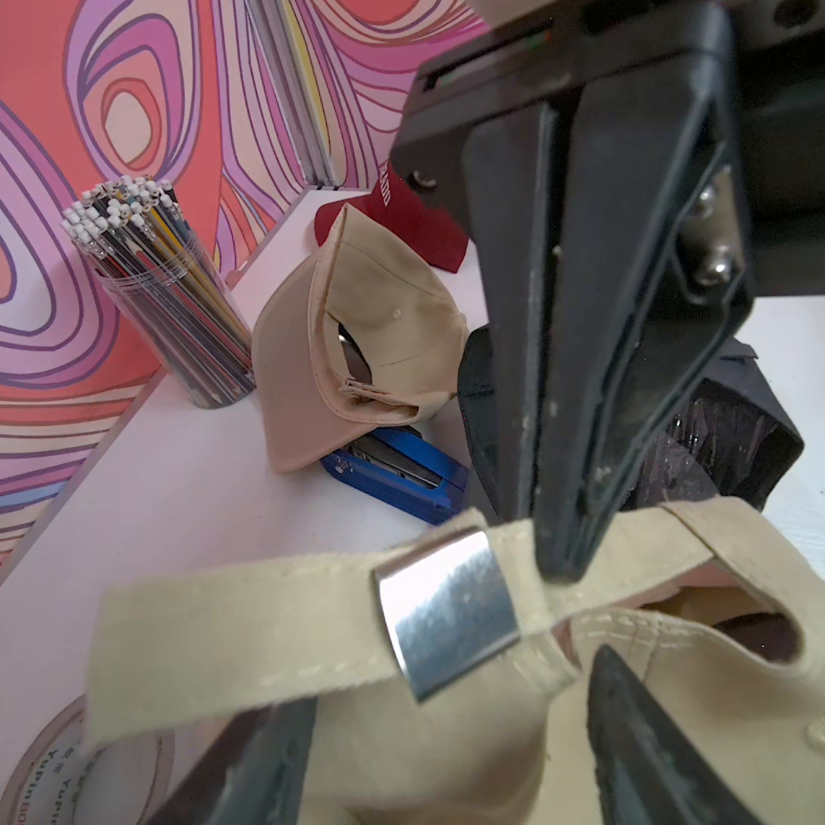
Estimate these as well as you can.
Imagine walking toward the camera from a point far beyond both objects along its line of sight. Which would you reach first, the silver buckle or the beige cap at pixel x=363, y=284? the beige cap
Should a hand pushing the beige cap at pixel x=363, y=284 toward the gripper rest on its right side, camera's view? no
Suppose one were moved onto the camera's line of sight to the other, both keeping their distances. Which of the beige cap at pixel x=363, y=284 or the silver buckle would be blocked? the beige cap
